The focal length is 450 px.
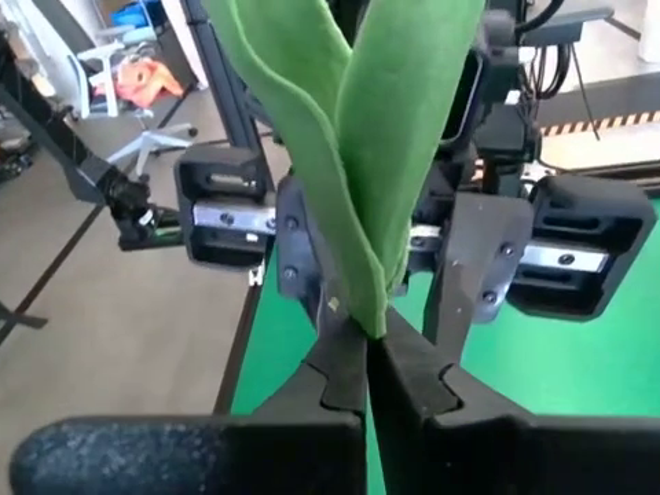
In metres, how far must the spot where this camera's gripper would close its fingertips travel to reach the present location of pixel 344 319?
0.015

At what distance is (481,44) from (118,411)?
5.833 ft

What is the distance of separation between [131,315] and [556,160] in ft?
5.989

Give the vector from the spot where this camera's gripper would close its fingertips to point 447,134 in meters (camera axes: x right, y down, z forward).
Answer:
(0.038, -0.064, 0.068)

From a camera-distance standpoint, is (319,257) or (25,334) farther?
(25,334)

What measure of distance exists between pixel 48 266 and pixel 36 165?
5.454ft

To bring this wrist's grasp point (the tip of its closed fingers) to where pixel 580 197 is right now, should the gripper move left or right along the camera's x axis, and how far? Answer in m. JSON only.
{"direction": "right", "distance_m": 0.085}

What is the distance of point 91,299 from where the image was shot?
6.958 ft

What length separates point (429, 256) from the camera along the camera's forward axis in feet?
0.618

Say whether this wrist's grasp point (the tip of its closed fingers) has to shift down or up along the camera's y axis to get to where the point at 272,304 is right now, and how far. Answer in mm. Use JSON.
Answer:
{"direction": "down", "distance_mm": 60}

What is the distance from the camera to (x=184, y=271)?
2.151 meters

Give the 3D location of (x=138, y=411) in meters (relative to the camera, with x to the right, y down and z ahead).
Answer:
(-0.687, 0.588, 1.569)

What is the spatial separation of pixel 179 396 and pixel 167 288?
0.648 meters

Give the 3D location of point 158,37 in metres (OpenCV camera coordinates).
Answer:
(-1.639, -2.006, 4.228)

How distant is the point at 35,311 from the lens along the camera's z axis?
2.133 metres

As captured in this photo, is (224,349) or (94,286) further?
(94,286)

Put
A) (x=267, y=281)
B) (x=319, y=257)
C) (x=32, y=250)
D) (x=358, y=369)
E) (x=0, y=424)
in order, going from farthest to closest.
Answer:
(x=32, y=250), (x=0, y=424), (x=267, y=281), (x=319, y=257), (x=358, y=369)

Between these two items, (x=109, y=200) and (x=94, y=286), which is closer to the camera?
(x=109, y=200)

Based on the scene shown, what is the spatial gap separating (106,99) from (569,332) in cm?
289.8

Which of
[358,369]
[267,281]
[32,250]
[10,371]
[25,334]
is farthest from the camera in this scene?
[32,250]

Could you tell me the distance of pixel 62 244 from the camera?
2.551 m

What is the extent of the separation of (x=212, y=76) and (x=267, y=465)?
0.600 m

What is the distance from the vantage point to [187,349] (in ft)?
5.750

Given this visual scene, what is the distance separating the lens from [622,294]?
0.525 m

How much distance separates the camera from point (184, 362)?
1710 millimetres

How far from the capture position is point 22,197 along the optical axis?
3.159 meters

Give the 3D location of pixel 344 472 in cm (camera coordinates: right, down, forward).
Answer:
(0.1, 1.8, 3.6)
